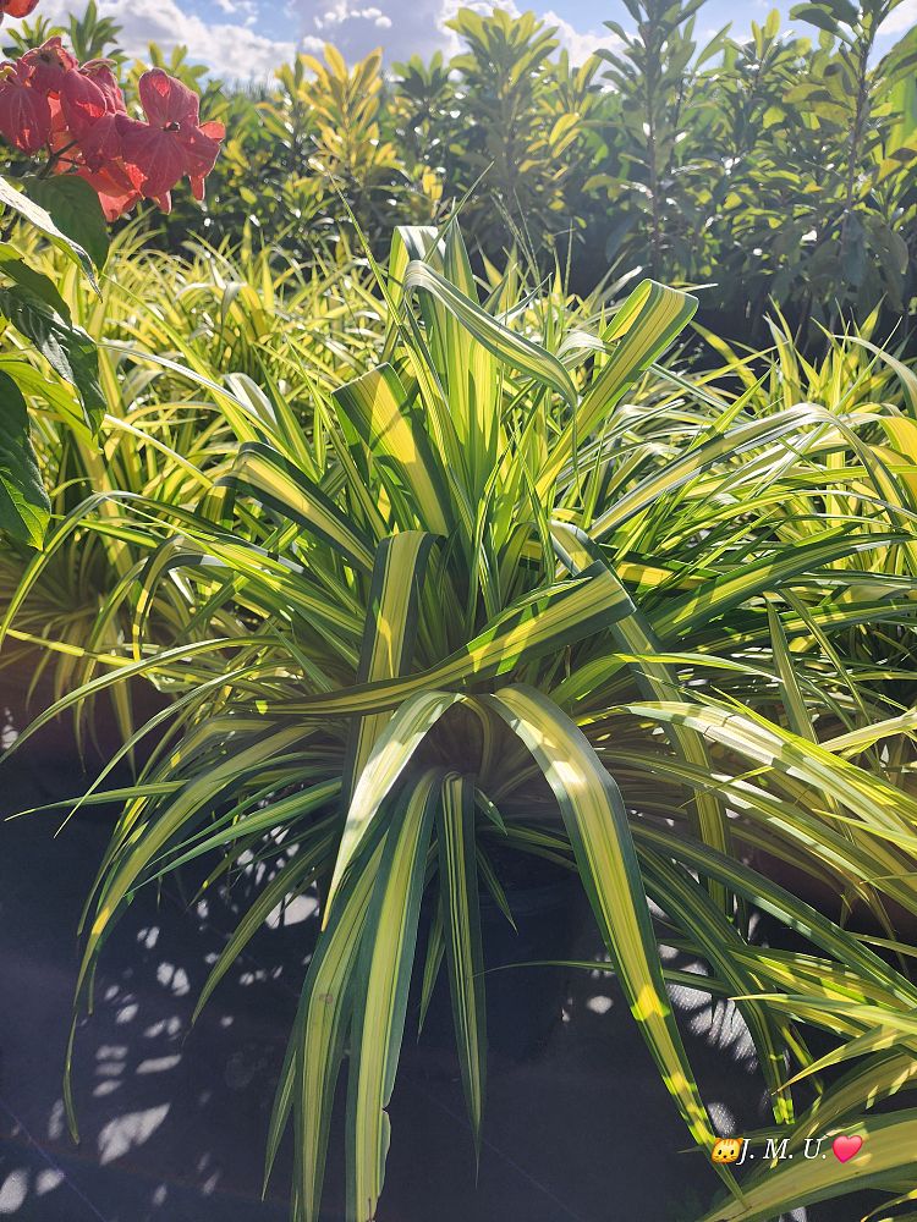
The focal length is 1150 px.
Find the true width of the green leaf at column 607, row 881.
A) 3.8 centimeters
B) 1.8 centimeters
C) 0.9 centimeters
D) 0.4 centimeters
A
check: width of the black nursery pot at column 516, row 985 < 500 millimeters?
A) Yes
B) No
A
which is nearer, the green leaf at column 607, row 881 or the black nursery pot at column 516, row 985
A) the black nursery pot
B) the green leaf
B
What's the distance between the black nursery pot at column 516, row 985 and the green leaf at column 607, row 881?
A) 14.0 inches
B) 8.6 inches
A
